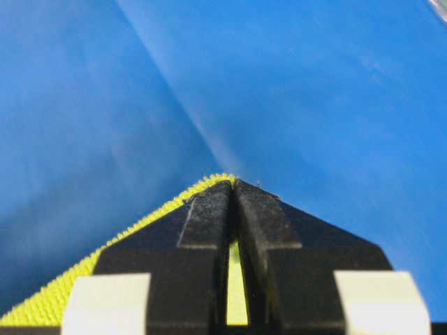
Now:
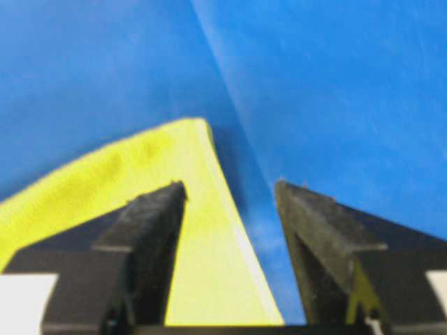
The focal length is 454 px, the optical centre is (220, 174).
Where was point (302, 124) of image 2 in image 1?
[224, 65]
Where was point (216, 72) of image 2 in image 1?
[132, 32]
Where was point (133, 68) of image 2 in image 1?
[51, 43]
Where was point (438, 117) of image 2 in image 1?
[357, 33]
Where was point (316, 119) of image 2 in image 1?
[237, 58]
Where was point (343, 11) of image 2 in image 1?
out of view
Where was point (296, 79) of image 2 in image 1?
[211, 23]
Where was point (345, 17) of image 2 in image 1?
out of view
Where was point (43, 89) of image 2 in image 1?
out of view
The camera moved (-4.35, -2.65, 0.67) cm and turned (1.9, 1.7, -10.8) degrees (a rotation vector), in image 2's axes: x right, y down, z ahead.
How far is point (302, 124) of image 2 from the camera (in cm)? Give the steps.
In image 1: (224, 65)
Lens distortion: small
Corrected for the turn = (224, 65) rotated by (-1.9, -1.7, 10.8) degrees = (229, 82)
Parallax in x = 229 - 302 = -73 px
Pixels from centre = 229 - 220 = 9 px
Depth = (focal length * move right - pixels from centre * move ahead) / parallax = (454 * (-4.35) - 9 * 0.67) / (-73) = (-1974.9 - 6.03) / (-73) = -1980.93 / (-73) = 27.1 cm
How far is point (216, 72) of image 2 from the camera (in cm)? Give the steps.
In image 1: (132, 32)
Lens distortion: small
Corrected for the turn = (132, 32) rotated by (-1.9, -1.7, 10.8) degrees = (146, 32)
Parallax in x = 146 - 216 = -70 px
Pixels from centre = 146 - 220 = -74 px
Depth = (focal length * move right - pixels from centre * move ahead) / parallax = (454 * (-4.35) - (-74) * 0.67) / (-70) = (-1974.9 - (-49.58)) / (-70) = -1925.32 / (-70) = 27.5 cm
